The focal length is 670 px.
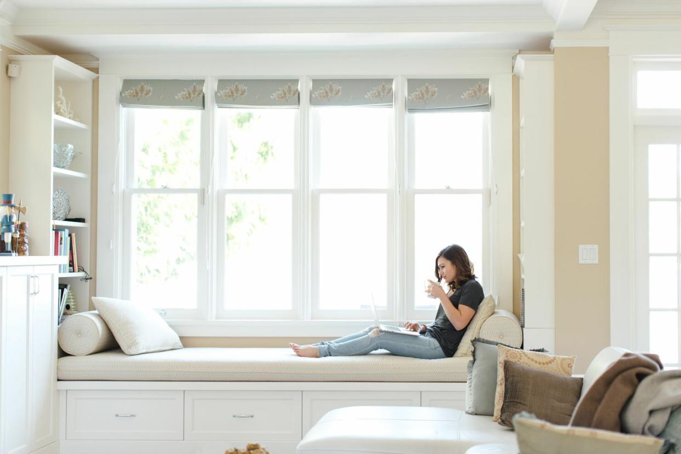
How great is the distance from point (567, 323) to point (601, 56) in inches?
61.6

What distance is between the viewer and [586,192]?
3.88 metres

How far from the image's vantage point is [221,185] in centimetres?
443

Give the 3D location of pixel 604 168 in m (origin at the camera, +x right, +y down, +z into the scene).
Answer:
(1.53, -0.34, 3.87)

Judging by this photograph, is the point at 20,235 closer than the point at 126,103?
Yes

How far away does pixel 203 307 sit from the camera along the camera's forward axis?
4.37 meters

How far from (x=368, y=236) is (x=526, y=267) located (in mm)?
1037

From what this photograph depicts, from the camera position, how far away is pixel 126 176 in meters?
4.46

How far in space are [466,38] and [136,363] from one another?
8.90 ft

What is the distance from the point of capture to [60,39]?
4078 millimetres

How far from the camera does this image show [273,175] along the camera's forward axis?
4426 millimetres

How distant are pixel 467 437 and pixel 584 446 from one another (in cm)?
105

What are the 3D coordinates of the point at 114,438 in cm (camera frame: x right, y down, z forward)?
(-125, 118, 371)

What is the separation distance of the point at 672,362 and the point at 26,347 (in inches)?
143

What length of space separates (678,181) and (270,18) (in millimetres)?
2600

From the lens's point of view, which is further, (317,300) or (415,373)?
(317,300)

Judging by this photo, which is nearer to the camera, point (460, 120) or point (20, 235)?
point (20, 235)

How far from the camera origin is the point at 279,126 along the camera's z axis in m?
4.44

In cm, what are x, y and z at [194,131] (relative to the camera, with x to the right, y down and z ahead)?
(-97, -64, 445)

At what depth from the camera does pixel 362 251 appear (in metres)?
4.39

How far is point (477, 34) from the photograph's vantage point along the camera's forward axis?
3955mm
